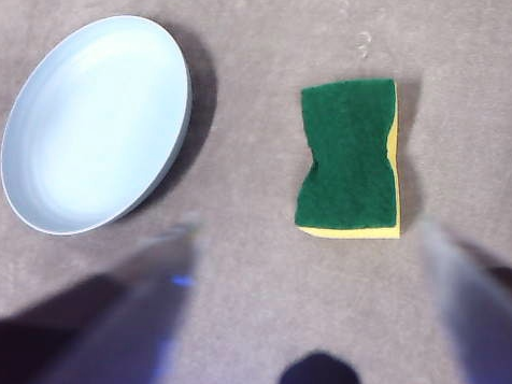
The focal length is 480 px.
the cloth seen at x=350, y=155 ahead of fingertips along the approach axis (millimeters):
168
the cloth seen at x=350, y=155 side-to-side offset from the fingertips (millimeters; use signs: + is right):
25
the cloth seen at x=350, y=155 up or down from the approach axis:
down
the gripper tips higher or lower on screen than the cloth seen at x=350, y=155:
lower
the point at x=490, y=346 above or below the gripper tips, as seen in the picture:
below
